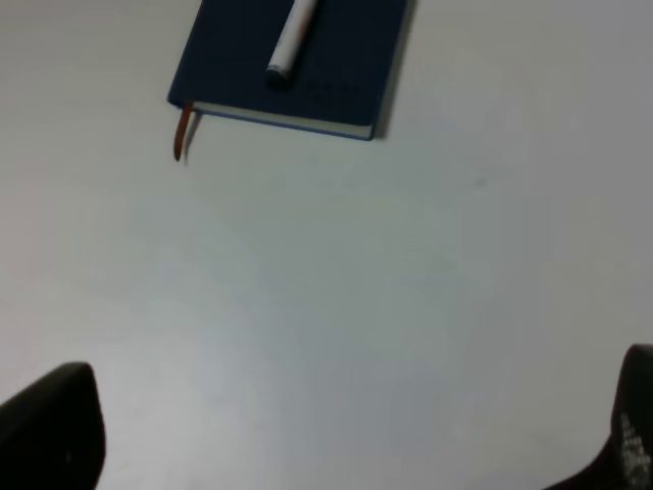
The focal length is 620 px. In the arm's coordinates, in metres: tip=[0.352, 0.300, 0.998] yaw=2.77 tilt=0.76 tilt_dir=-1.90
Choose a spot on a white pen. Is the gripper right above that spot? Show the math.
White pen: pixel (296, 30)
Where the gripper would land: (356, 451)
Error right in the picture ≈ -0.035 m
Error up in the picture ≈ 0.275 m
Picture right, in the arm's axes = (cos(yaw), sin(yaw)) = (cos(2.77), sin(2.77)) = (-0.932, 0.363)
Picture up, in the arm's axes = (-sin(yaw), cos(yaw)) = (-0.363, -0.932)
Move = error right × picture right + error up × picture up = -0.035 × (-0.932, 0.363) + 0.275 × (-0.363, -0.932) = (-0.067, -0.269) m
Target = tip + move = (0.352, 0.300) + (-0.067, -0.269) = (0.285, 0.031) m
Length of the move = √((-0.067)² + (-0.269)²) = 0.277 m
Lined up (within 0.02 m)? 0.277 ≥ 0.02, so no
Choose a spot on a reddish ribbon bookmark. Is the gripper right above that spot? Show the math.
Reddish ribbon bookmark: pixel (187, 109)
Where the gripper would land: (356, 451)
Error right in the picture ≈ -0.115 m
Error up in the picture ≈ 0.232 m
Picture right, in the arm's axes = (cos(yaw), sin(yaw)) = (cos(2.77), sin(2.77)) = (-0.932, 0.363)
Picture up, in the arm's axes = (-sin(yaw), cos(yaw)) = (-0.363, -0.932)
Move = error right × picture right + error up × picture up = -0.115 × (-0.932, 0.363) + 0.232 × (-0.363, -0.932) = (0.023, -0.258) m
Target = tip + move = (0.352, 0.300) + (0.023, -0.258) = (0.375, 0.042) m
Length of the move = √(0.023² + (-0.258)²) = 0.259 m
Lined up (within 0.02 m)? 0.259 ≥ 0.02, so no
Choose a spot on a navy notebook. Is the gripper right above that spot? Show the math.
Navy notebook: pixel (334, 96)
Where the gripper would land: (356, 451)
Error right in the picture ≈ -0.011 m
Error up in the picture ≈ 0.231 m
Picture right, in the arm's axes = (cos(yaw), sin(yaw)) = (cos(2.77), sin(2.77)) = (-0.932, 0.363)
Picture up, in the arm's axes = (-sin(yaw), cos(yaw)) = (-0.363, -0.932)
Move = error right × picture right + error up × picture up = -0.011 × (-0.932, 0.363) + 0.231 × (-0.363, -0.932) = (-0.074, -0.219) m
Target = tip + move = (0.352, 0.300) + (-0.074, -0.219) = (0.278, 0.081) m
Length of the move = √((-0.074)² + (-0.219)²) = 0.231 m
Lined up (within 0.02 m)? 0.231 ≥ 0.02, so no
